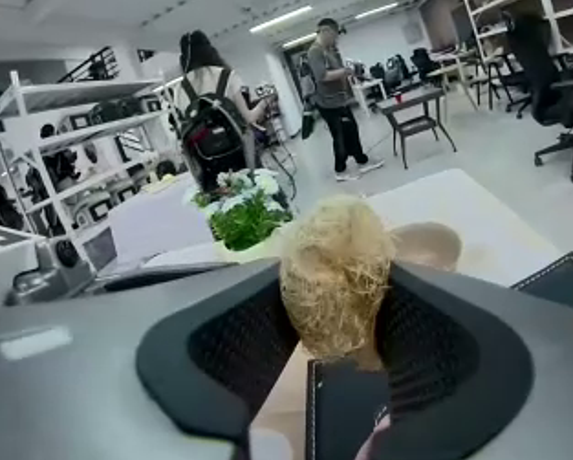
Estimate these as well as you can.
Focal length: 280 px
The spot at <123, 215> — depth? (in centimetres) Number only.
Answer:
201
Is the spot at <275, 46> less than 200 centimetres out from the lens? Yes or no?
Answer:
no
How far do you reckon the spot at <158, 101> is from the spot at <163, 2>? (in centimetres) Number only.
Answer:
141
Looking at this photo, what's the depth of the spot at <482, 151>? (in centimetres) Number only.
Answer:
209
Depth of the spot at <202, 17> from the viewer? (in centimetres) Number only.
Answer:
371
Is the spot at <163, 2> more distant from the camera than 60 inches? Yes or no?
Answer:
yes
